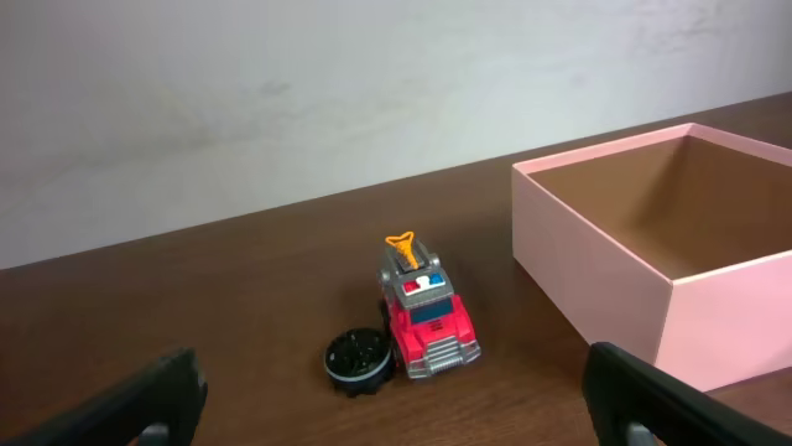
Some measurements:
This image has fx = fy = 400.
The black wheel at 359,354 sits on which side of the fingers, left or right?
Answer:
Left
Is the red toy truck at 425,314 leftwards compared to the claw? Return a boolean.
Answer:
False
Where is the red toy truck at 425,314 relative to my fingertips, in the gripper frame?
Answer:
Right by 2.0 cm; down by 11.1 cm; forward by 15.8 cm
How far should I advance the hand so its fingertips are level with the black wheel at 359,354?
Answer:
16.0 cm
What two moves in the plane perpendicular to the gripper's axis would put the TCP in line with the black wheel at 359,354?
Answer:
Left by 2.8 cm; down by 15.2 cm
